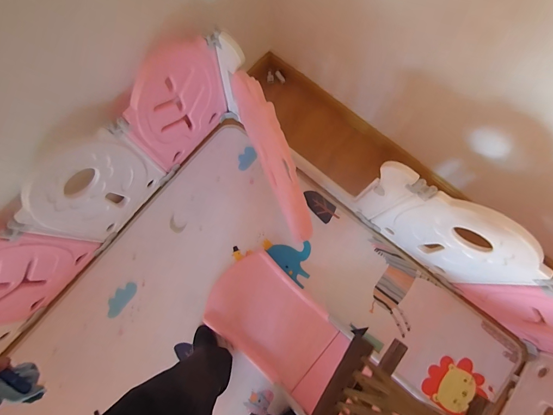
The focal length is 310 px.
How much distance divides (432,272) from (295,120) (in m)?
0.871

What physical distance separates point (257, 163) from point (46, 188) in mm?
783

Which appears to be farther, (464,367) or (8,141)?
(464,367)

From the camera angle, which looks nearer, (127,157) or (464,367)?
(127,157)

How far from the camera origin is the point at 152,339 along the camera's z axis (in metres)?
1.205

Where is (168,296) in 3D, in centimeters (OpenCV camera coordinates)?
(-43.7, 35.8, 123.6)

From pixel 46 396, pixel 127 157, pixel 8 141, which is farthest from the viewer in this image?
pixel 46 396

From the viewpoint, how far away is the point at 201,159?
136.7 centimetres

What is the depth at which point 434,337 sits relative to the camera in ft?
4.044

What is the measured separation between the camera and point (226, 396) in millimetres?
1173

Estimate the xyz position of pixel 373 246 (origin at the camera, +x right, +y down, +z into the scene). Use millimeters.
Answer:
(401, 164, 1302)

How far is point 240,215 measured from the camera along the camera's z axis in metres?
1.323

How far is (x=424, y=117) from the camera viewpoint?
1174 mm

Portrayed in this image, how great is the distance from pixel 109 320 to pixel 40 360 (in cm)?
27.9

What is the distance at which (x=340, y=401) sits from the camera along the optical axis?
518 mm

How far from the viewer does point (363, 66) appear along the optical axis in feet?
3.923

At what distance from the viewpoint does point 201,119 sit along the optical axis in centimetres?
124.4

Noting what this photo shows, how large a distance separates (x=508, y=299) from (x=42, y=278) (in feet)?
5.161

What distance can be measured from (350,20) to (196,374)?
123.4 cm

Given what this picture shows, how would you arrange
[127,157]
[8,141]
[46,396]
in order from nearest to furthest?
[8,141] → [127,157] → [46,396]

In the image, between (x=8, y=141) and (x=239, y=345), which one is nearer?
(x=8, y=141)

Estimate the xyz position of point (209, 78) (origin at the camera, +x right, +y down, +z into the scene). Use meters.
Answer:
(-0.237, -0.454, 1.088)

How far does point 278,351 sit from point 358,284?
0.416 metres
